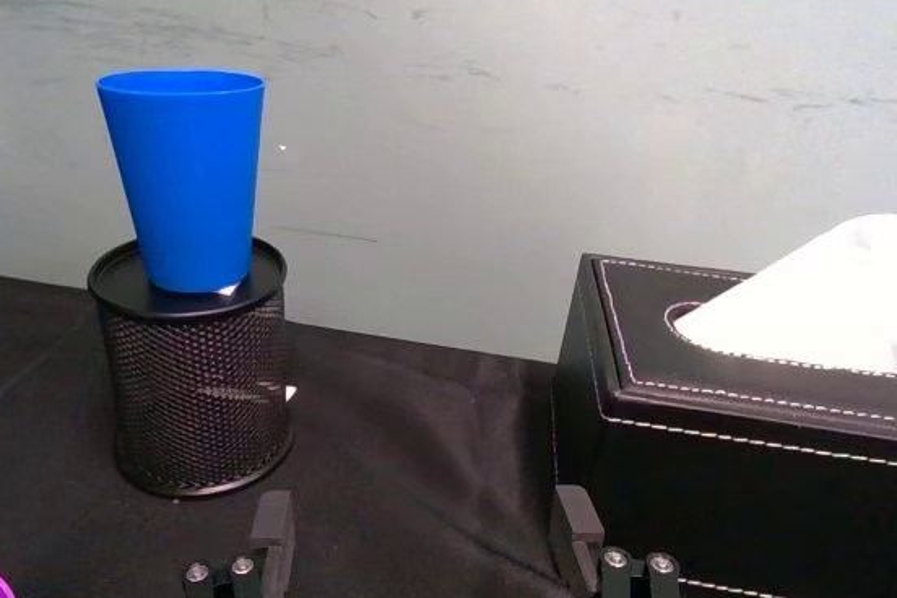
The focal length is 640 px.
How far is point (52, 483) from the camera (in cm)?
29.5
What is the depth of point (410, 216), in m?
0.666
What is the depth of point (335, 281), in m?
0.727
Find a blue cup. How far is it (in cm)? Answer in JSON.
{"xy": [184, 127], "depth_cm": 22.5}
